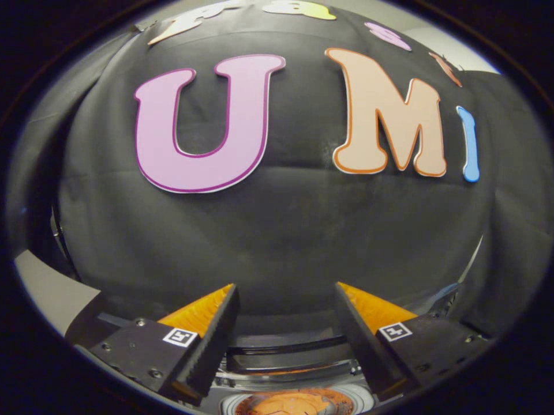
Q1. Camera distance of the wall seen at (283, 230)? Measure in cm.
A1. 30.1

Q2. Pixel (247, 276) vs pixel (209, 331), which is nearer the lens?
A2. pixel (209, 331)

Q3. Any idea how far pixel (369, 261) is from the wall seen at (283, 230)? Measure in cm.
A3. 19.8

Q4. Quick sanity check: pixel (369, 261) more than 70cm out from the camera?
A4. no

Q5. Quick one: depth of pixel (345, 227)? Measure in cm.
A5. 30.7

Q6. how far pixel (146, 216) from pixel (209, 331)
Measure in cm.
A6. 28.9

